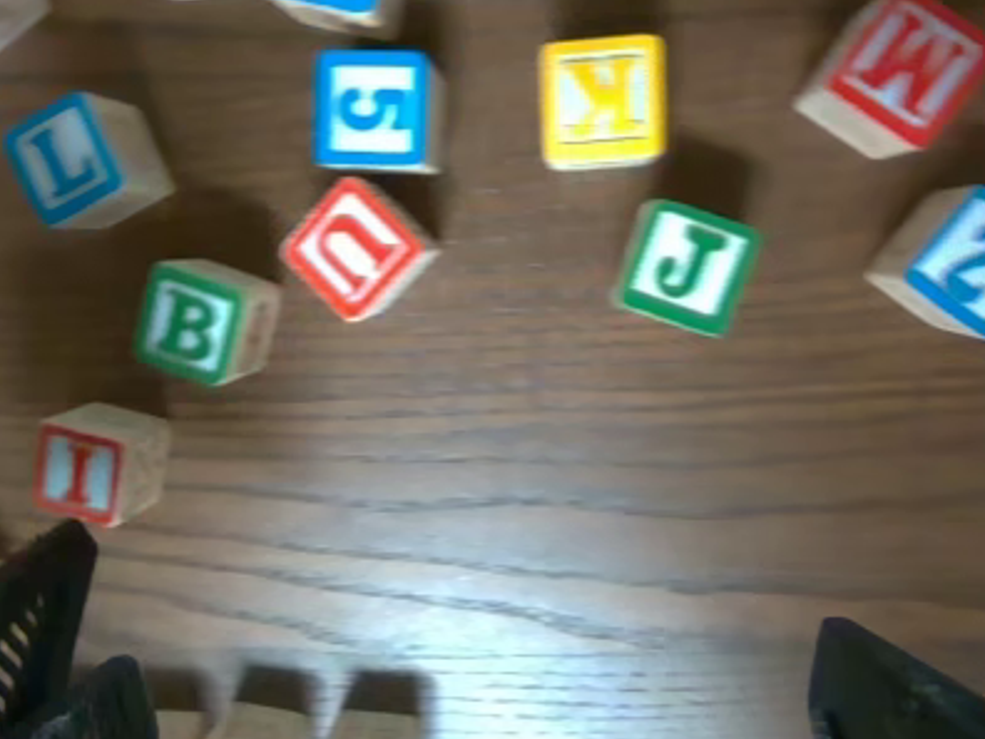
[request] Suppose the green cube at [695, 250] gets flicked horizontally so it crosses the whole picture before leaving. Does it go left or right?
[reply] left
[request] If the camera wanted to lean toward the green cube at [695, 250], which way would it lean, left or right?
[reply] right
